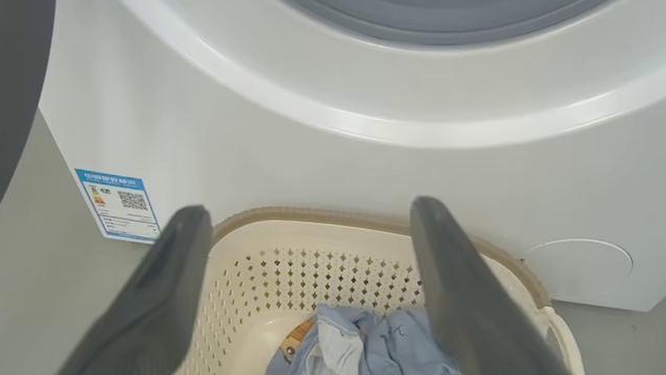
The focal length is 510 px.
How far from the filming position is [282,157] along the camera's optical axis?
0.409 metres

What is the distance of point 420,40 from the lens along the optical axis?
1.080 feet

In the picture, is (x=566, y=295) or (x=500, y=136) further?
(x=566, y=295)

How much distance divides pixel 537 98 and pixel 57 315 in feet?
1.565

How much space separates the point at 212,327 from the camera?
43.4cm

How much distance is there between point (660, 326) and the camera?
531 millimetres

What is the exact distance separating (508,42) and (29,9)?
27.9cm

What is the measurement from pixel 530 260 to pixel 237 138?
11.12 inches

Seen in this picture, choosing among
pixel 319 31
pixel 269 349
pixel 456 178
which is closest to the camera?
pixel 319 31

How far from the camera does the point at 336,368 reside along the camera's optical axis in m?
0.433

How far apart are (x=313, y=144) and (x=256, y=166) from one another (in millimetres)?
58

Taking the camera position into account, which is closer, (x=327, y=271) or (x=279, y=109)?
(x=279, y=109)

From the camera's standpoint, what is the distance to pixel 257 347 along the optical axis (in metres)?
0.494

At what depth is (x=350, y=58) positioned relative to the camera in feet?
1.140

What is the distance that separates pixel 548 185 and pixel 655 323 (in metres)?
0.250

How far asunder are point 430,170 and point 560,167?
0.094 metres

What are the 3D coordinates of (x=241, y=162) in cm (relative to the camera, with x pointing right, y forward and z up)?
(-7.5, 41.9, 2.0)

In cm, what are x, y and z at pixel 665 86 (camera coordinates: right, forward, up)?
(20.8, 31.6, 6.3)

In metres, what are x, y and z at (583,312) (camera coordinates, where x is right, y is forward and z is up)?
(0.252, 0.538, -0.125)

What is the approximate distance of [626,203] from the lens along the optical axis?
400mm

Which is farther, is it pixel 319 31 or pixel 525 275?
pixel 525 275

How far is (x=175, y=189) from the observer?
1.505 feet

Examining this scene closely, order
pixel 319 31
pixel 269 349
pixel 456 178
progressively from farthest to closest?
1. pixel 269 349
2. pixel 456 178
3. pixel 319 31
